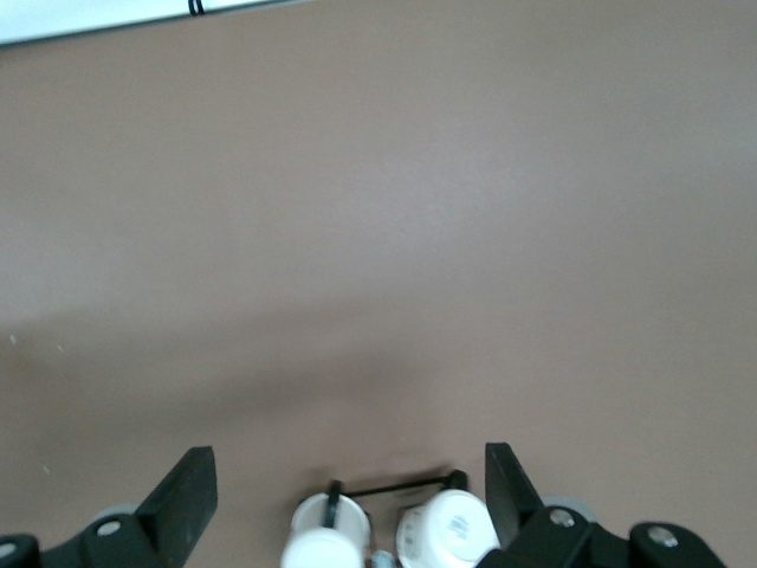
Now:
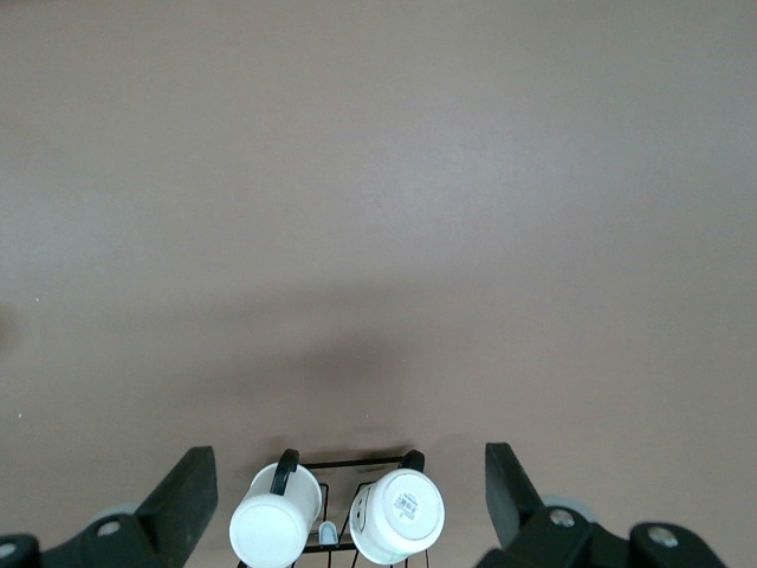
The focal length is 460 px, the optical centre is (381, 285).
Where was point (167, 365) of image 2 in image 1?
[198, 404]
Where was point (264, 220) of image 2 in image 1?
[288, 253]
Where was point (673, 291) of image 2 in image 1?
[691, 292]
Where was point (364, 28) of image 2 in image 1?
[375, 61]
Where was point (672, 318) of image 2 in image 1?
[692, 318]
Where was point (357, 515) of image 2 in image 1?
[407, 541]
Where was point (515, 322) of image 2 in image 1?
[541, 334]
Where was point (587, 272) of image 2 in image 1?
[607, 280]
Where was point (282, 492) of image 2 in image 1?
[331, 525]
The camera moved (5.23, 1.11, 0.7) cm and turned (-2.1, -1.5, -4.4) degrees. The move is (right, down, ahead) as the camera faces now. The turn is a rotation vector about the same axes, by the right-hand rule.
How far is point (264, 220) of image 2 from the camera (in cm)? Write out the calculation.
Same point in image 1: (288, 253)
Lens distortion: small
Without the rotation = (288, 253) rotated by (2.1, 1.5, 4.4) degrees = (304, 230)
Disparity in x = 304 - 264 = 40 px
Pixels from centre = 304 - 381 = -77 px
Depth = (focal length * move right - pixels from centre * move ahead) / disparity = (460 * 5.23 - (-77) * 0.7) / 40 = (2405.8 - (-53.9)) / 40 = 2459.7 / 40 = 61.5 cm
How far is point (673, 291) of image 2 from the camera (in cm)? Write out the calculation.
Same point in image 1: (691, 292)
Lens distortion: small
Without the rotation = (691, 292) rotated by (2.1, 1.5, 4.4) degrees = (708, 300)
Disparity in x = 708 - 673 = 35 px
Pixels from centre = 708 - 381 = 327 px
Depth = (focal length * move right - pixels from centre * move ahead) / disparity = (460 * 5.23 - 327 * 0.7) / 35 = (2405.8 - 228.9) / 35 = 2176.9 / 35 = 62.2 cm
